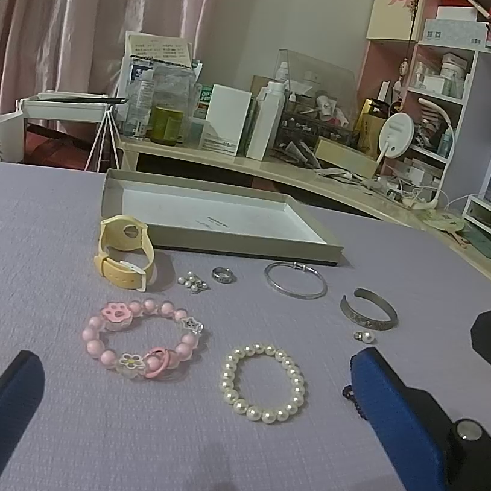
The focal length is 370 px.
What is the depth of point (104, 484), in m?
0.156
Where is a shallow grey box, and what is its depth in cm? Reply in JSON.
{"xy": [183, 213], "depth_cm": 50.6}
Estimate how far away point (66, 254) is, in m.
0.349
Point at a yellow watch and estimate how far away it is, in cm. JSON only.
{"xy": [122, 231], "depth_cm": 36.3}
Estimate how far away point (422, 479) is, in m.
0.061
